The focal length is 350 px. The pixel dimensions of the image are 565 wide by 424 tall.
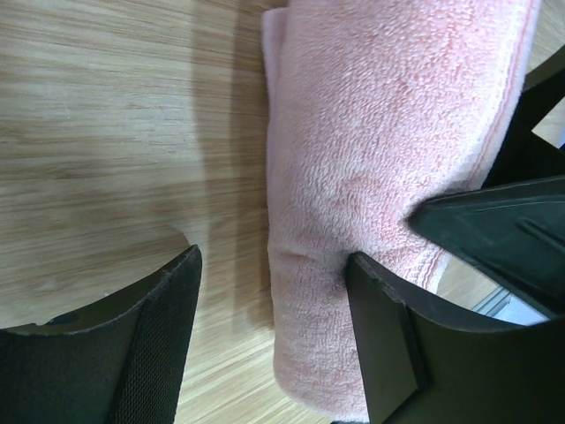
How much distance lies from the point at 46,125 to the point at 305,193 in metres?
0.089

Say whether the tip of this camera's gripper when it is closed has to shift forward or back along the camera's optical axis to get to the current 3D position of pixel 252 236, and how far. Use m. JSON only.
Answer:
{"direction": "forward", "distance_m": 0.025}

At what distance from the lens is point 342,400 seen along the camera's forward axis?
0.170 metres

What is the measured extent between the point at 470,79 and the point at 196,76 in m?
0.098

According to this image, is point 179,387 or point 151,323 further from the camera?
point 179,387

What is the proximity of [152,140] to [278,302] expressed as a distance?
9.4cm

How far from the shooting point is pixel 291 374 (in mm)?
176

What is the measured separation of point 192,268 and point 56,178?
5.5 centimetres

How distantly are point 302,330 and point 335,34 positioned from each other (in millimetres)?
126

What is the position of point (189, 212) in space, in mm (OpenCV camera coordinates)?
(-40, -1, 147)

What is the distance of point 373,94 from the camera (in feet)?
0.394

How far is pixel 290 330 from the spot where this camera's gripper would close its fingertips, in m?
0.043

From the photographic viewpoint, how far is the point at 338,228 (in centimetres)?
13.9

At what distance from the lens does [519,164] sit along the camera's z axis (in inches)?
7.89

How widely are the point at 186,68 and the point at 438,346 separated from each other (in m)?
0.119

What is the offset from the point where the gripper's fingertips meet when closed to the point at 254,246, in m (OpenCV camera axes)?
(-0.011, -0.001, 0.029)

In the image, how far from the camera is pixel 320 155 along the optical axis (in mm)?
131

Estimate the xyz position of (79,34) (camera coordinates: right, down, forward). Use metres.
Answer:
(-0.061, -0.053, 0.102)

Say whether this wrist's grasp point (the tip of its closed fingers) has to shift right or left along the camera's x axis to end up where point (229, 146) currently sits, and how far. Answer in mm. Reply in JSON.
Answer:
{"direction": "left", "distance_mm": 20}

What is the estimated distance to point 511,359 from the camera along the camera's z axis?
0.049 metres

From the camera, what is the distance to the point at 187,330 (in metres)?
0.127

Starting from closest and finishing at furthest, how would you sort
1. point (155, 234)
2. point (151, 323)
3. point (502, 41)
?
point (151, 323)
point (502, 41)
point (155, 234)

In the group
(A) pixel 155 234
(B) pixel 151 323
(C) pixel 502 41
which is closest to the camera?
(B) pixel 151 323

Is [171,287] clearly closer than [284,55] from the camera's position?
Yes

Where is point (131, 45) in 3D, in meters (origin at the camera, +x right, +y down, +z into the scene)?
(-0.050, -0.055, 0.112)

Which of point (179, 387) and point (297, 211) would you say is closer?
point (179, 387)

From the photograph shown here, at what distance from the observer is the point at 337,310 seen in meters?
0.155
